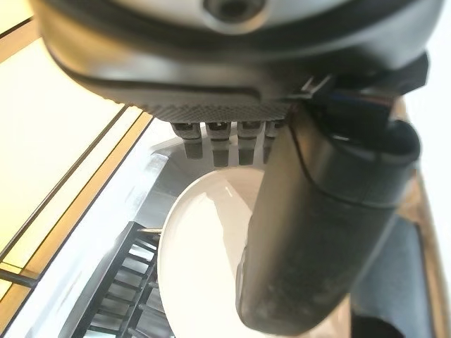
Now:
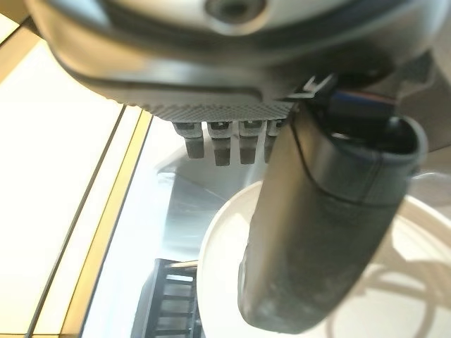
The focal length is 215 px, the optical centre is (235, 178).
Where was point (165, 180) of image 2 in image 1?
[157, 161]
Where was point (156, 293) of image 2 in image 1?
[122, 253]
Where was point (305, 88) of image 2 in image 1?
on the gripper
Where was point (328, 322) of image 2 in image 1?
hidden
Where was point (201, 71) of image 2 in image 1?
on the gripper
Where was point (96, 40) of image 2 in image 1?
on the gripper
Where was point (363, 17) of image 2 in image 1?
on the gripper
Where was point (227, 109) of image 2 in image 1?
on the gripper
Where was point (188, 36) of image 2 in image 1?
on the gripper
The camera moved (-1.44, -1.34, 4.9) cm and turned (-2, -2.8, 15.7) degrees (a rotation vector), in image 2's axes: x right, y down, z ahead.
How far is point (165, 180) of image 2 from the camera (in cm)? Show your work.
Match in image 1: (157, 161)
Lens distortion: small
With the camera's turn undone = (157, 161) rotated by (2, 2.8, -15.7) degrees = (166, 174)
Disparity in y = 174 - 180 = -6 px, too small to triangulate
Estimated depth ≈ 39.9 cm
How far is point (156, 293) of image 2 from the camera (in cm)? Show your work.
Match in image 1: (122, 253)
Lens distortion: small
With the camera's turn undone = (122, 253) rotated by (2, 2.8, -15.7) degrees = (159, 269)
Disparity in y = 269 - 293 = -24 px
Pixels from centre = 269 - 178 = 91 px
Depth = (focal length × move down - pixels from centre × move ahead) / disparity = (215 × (-1.34) - 91 × 4.9) / (-24) = (-288.1 - 445.9) / (-24) = -734 / (-24) = 30.6 cm
